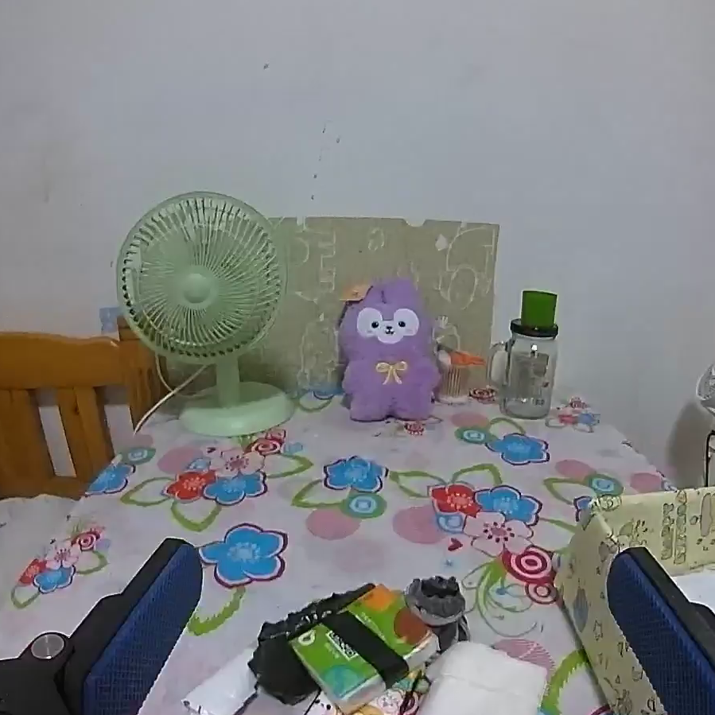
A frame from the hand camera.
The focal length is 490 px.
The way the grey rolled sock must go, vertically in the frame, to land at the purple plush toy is up.
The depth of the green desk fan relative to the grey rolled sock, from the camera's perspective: farther.
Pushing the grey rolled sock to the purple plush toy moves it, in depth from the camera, farther
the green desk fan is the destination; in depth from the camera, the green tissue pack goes farther
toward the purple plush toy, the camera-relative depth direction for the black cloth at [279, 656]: farther
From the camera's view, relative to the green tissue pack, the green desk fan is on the left.
